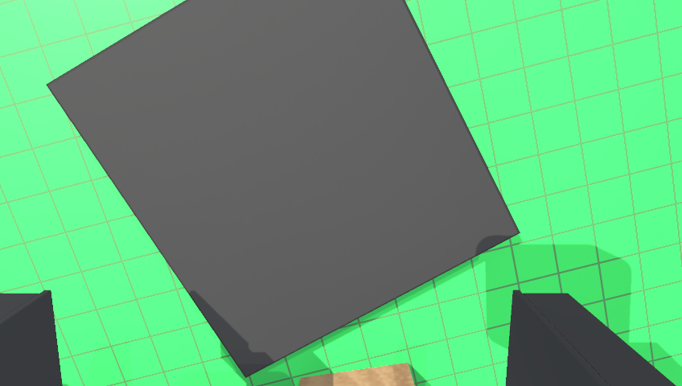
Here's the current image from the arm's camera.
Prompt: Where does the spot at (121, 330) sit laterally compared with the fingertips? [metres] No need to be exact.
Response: Maybe 0.06 metres to the left.

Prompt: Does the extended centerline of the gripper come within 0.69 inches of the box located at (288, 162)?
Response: no

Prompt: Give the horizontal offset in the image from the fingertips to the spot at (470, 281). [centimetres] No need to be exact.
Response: Estimate: 5 centimetres to the right.

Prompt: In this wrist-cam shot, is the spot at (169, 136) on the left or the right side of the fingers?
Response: Hmm, left.

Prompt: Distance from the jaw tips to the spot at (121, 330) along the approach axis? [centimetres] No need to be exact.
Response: Around 6 centimetres to go.

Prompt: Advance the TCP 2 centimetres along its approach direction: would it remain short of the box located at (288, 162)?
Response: yes

